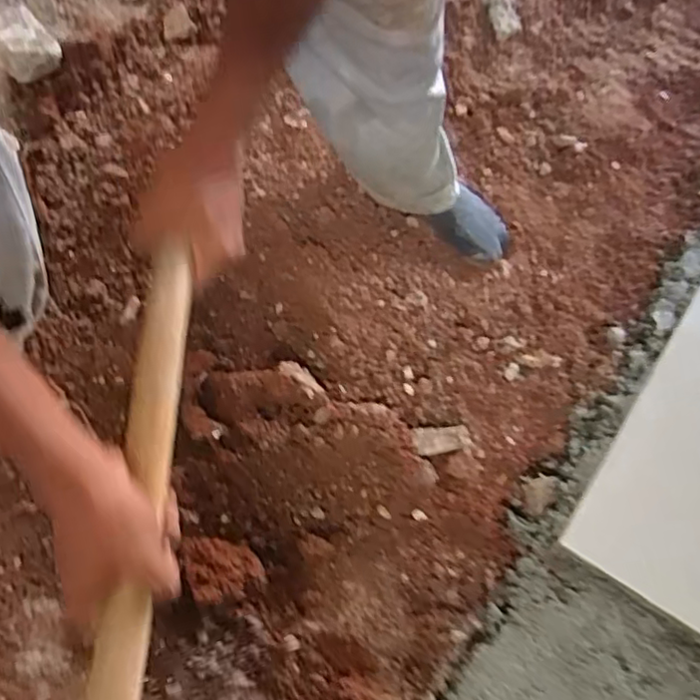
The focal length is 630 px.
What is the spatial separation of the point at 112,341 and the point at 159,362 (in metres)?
0.412

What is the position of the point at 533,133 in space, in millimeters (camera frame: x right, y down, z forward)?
(293, -334, 1080)

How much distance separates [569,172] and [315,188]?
41.0 cm

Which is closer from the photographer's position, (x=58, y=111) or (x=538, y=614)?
(x=538, y=614)

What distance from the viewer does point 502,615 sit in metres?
0.709

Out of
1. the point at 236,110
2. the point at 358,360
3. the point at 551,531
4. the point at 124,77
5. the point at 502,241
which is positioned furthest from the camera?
the point at 124,77

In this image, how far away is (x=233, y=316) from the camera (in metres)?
0.867

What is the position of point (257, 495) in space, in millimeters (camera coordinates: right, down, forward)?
(-117, 188, 764)

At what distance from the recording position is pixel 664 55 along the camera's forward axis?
1.183 metres

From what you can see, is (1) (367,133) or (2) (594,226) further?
(2) (594,226)

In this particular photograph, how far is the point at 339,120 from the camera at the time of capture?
852mm

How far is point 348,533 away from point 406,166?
0.491m

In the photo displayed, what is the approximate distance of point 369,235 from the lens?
0.953 meters

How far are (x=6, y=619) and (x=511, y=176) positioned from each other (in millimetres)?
944

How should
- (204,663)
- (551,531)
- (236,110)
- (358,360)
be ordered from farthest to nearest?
(358,360) → (551,531) → (204,663) → (236,110)

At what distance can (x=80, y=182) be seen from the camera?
0.986 meters

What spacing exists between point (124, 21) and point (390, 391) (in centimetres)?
82.3

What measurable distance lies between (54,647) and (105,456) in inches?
16.92

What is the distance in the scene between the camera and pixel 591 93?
3.713 ft

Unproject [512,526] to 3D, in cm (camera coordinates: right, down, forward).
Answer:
(20.3, 22.9, 77.0)

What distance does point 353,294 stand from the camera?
2.865 feet

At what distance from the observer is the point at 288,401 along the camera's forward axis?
2.586ft

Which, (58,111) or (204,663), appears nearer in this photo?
(204,663)
